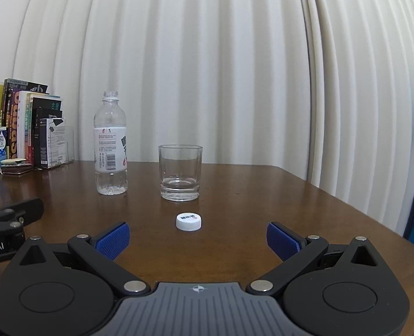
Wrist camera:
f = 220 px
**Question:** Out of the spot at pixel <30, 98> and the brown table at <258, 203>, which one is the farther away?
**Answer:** The spot at pixel <30, 98>.

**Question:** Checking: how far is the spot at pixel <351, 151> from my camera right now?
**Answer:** Around 0.689 m.

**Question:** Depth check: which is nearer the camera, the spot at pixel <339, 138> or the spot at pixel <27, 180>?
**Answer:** The spot at pixel <27, 180>.

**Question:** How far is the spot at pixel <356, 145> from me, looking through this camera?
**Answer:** Around 0.703 m.

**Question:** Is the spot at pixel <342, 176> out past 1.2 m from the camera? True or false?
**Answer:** False.

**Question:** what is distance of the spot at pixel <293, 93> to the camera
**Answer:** Around 0.710 m.

